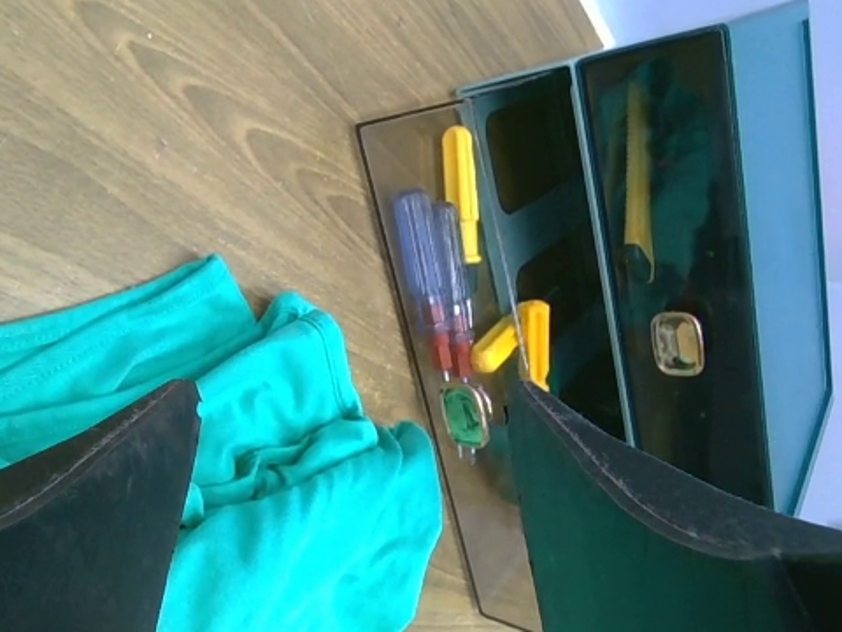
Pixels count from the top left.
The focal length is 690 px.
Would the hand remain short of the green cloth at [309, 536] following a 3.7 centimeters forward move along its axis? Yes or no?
No
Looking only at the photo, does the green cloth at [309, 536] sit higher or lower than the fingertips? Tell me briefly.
The green cloth at [309, 536] is lower in the photo.
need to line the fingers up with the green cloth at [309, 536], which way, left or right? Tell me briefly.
Horizontally, the green cloth at [309, 536] is offset from the gripper to the left.
